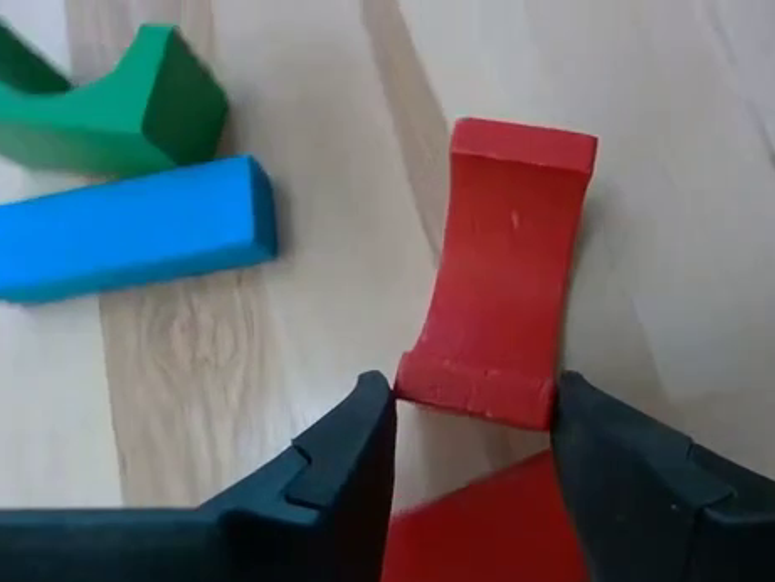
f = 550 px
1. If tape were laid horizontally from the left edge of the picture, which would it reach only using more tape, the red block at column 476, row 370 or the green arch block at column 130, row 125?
the red block
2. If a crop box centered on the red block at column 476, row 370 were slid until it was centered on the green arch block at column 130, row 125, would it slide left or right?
left
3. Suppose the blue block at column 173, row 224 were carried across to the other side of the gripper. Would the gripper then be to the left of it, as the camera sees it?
yes
